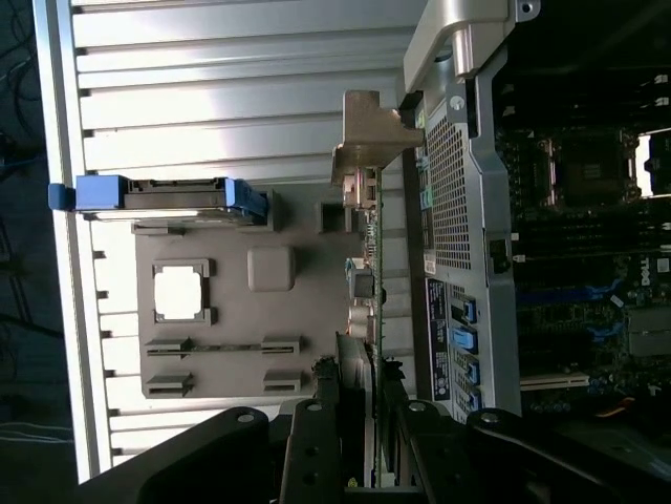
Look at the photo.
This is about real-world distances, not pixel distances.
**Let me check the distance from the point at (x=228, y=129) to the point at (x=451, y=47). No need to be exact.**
0.23 m

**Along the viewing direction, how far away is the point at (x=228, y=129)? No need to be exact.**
0.41 m

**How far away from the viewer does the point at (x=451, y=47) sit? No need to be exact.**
0.27 m

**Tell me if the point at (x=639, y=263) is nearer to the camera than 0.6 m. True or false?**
True

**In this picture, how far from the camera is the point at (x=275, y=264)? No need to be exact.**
0.26 m

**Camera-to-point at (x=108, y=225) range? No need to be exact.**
0.41 m

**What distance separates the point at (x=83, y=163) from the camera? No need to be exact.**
0.41 m

